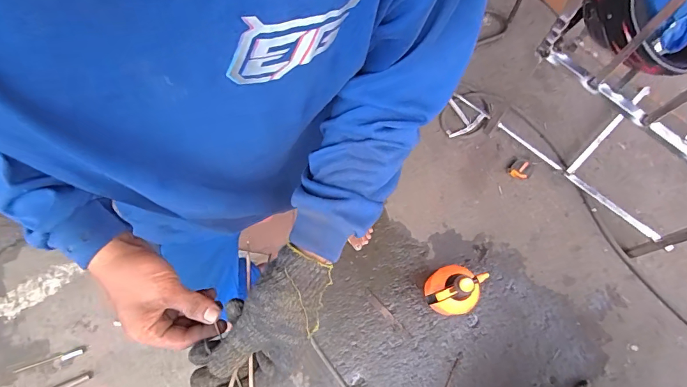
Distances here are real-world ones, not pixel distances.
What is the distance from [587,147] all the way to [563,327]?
576 millimetres

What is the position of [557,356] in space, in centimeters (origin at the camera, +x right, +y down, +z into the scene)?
(62.3, 47.3, 115.4)

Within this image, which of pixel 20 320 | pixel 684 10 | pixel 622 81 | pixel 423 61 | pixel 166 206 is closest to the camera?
pixel 423 61

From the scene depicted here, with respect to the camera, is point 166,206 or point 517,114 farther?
point 517,114

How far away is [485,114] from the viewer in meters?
1.363

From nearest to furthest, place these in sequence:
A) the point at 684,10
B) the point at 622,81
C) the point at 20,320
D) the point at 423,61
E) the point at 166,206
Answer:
the point at 423,61, the point at 166,206, the point at 684,10, the point at 622,81, the point at 20,320

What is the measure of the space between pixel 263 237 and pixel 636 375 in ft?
3.812

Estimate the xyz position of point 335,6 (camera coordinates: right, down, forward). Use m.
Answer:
(-0.005, -0.107, 0.226)

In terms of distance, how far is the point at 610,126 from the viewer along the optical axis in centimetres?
125.7

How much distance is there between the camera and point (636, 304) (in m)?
1.181

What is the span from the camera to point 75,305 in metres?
1.287

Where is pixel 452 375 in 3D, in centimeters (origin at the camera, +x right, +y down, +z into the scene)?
(32.1, 53.6, 116.9)

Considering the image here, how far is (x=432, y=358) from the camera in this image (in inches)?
46.66

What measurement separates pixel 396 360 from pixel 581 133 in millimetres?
947

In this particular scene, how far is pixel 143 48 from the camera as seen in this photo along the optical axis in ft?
0.674

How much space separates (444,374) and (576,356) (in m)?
0.381

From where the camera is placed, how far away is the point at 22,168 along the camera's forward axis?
0.328 meters

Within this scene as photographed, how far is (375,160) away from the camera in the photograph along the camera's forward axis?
381 mm

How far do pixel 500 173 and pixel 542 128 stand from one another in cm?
21.3

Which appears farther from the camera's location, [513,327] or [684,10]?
[513,327]

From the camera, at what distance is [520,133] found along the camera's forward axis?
1339 millimetres

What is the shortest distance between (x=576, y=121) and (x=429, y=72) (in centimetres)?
120.4

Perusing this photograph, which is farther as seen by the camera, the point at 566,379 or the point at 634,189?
the point at 634,189
